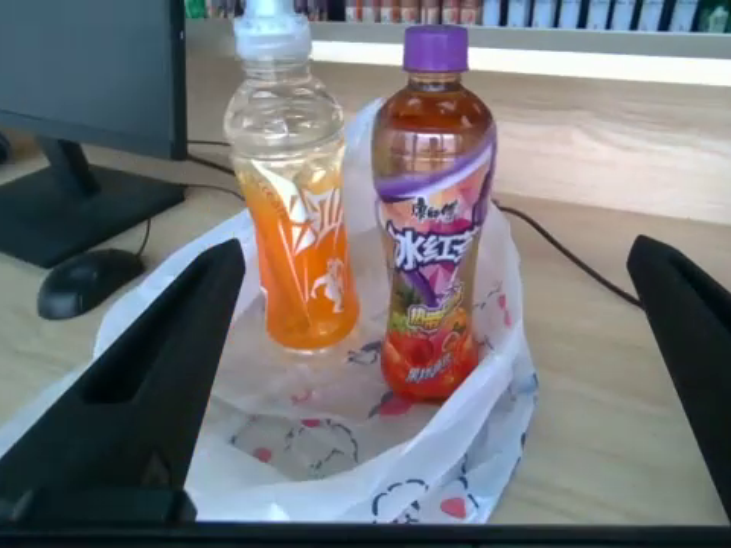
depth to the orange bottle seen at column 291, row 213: 11.4 in
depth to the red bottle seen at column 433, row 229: 9.7 in
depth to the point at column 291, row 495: 7.8 in
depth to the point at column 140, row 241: 20.5 in
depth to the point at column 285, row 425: 12.3 in
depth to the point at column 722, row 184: 18.5 in
